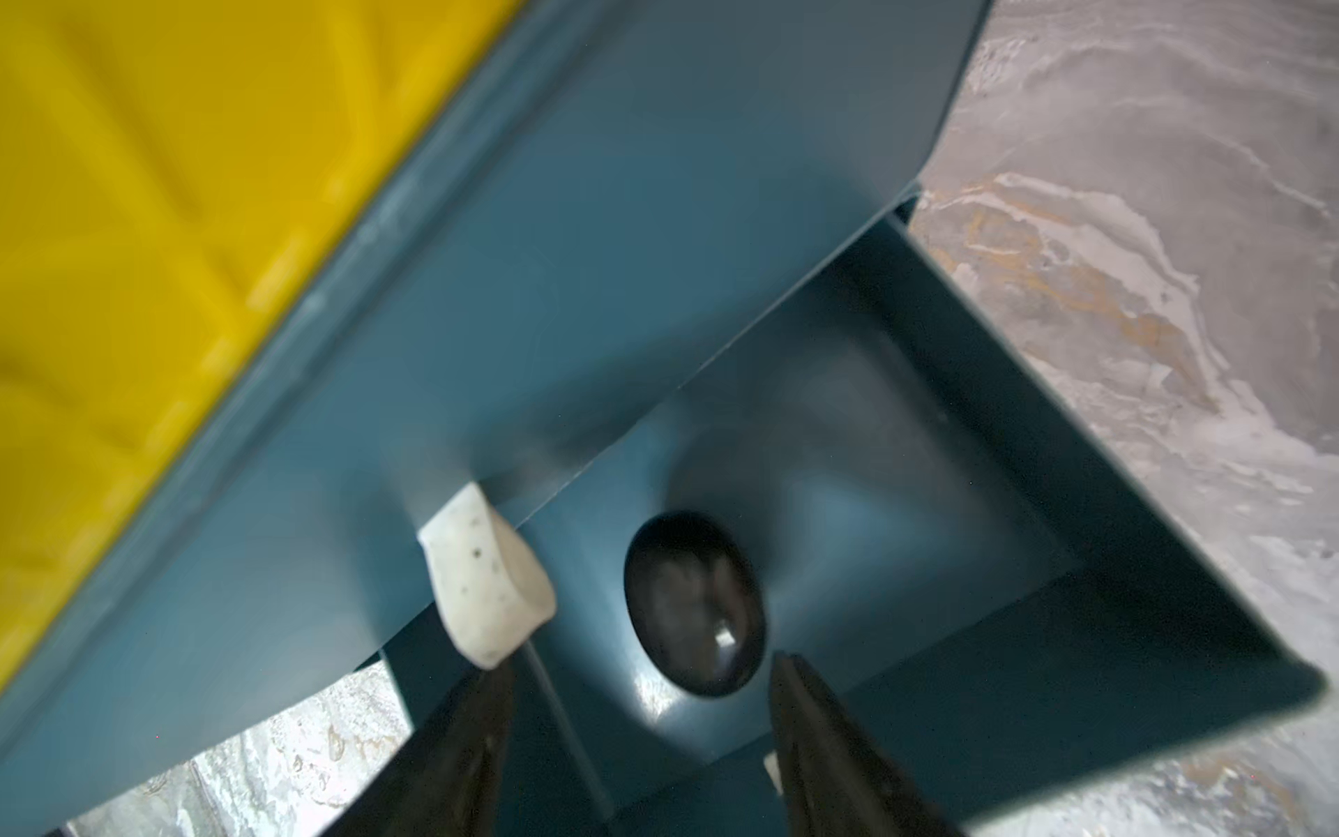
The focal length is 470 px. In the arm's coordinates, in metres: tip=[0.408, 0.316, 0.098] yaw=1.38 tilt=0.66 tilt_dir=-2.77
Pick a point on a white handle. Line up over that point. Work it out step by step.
White handle: pixel (486, 584)
Going straight down, the gripper lands at: (705, 611)
Error right in the picture ≈ -0.010 m
Error up in the picture ≈ 0.025 m
Picture right, in the arm's axes = (cos(yaw), sin(yaw)) = (cos(1.38), sin(1.38)) = (0.190, 0.982)
Picture up, in the arm's axes = (-sin(yaw), cos(yaw)) = (-0.982, 0.190)
Move = error right × picture right + error up × picture up = -0.010 × (0.190, 0.982) + 0.025 × (-0.982, 0.190) = (-0.026, -0.005) m
Goal = tip + move = (0.408, 0.316) + (-0.026, -0.005) = (0.382, 0.311) m
Distance to move = √((-0.026)² + (-0.005)²) = 0.026 m
Lined up before the move (within 0.02 m)? 0.026 ≥ 0.02, so no
